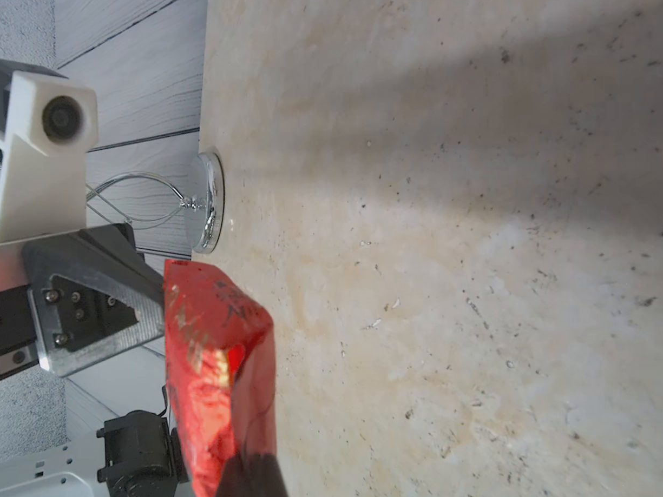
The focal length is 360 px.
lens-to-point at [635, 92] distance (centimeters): 15.6
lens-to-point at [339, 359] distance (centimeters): 28.2
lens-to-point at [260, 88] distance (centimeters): 39.1
